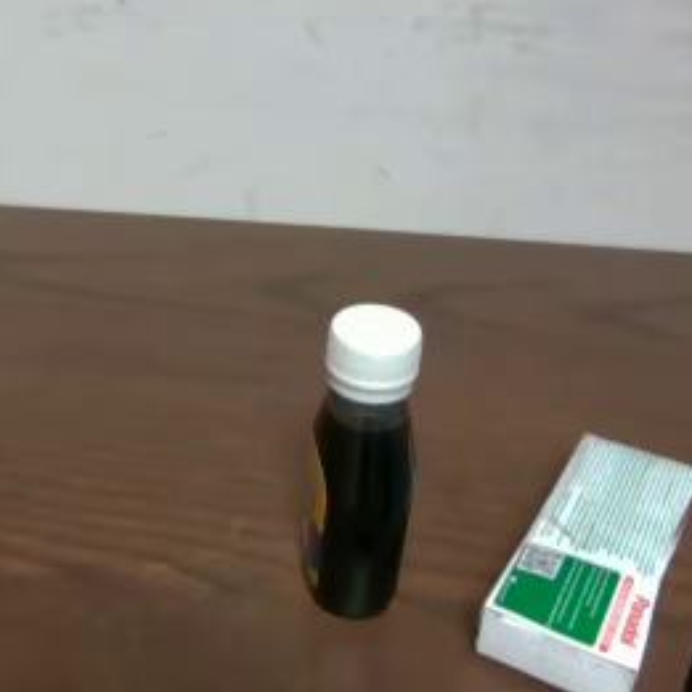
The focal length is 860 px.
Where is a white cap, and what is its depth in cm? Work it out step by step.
Position in the image: (372, 330)
Edges: (373, 306), (373, 401)
Span in the image = 401 - 306 = 95 px
Actual span: about 3.1 cm
Depth = focal length * actual span / span in the image = 860 * 3.1 / 95 = 28.1 cm
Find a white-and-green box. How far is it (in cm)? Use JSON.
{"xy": [566, 613], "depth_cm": 28.4}
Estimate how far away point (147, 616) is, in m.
0.314
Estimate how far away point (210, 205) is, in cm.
61.7
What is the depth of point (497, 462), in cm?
39.6
